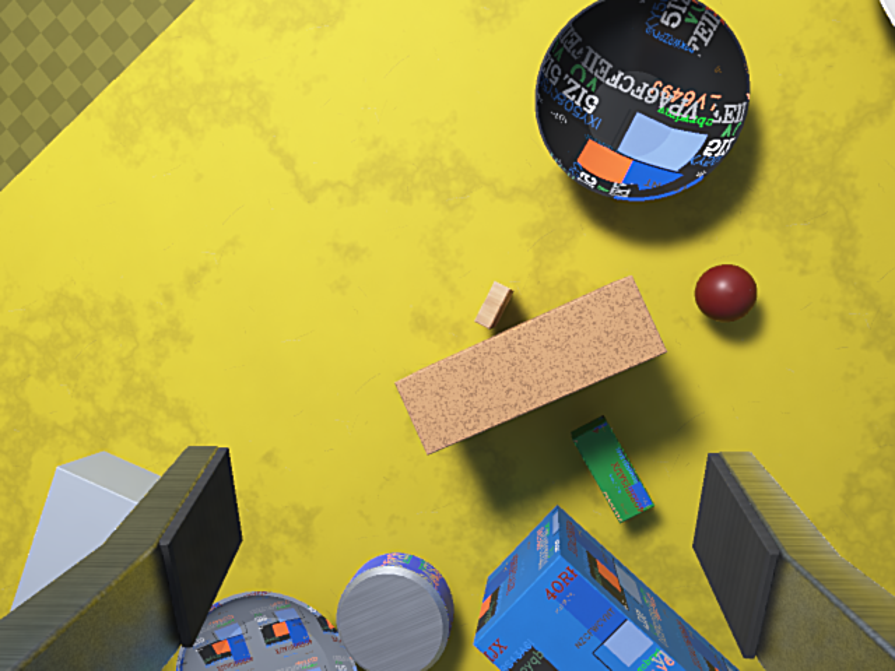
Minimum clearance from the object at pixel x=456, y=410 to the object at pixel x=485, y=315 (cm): 0.6 centimetres
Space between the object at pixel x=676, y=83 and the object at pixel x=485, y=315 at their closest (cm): 8.3 centimetres
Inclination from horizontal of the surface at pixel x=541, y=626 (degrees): 0°
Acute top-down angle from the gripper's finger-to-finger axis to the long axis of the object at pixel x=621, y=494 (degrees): 60°
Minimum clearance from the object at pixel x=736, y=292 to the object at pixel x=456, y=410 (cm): 4.2 centimetres
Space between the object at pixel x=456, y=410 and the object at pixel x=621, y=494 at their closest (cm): 3.7 centimetres
